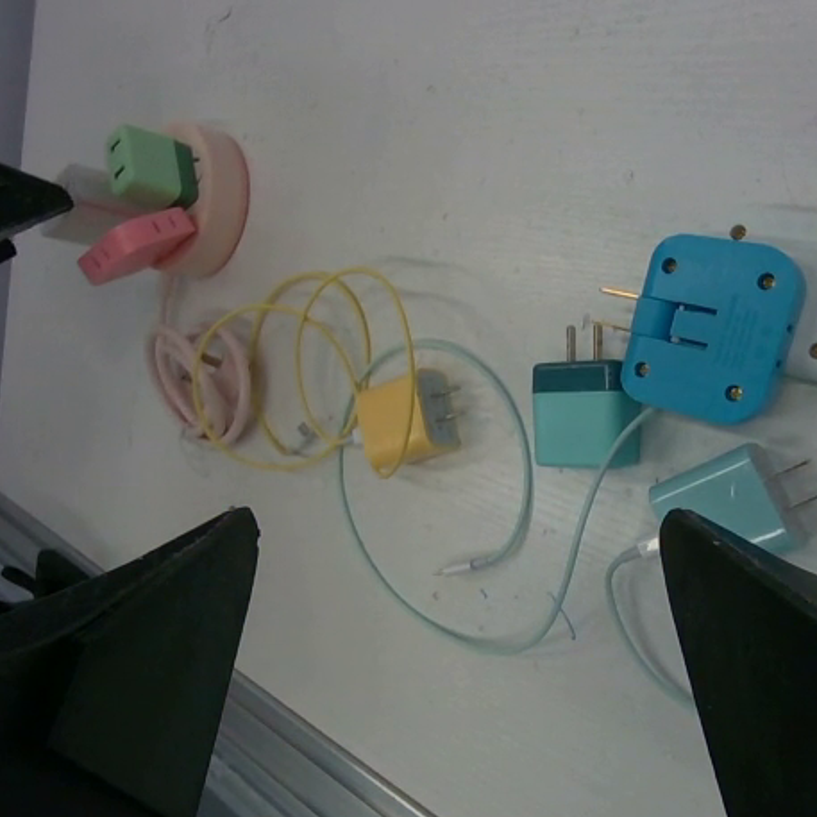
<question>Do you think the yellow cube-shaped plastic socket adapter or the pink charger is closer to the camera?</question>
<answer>the yellow cube-shaped plastic socket adapter</answer>
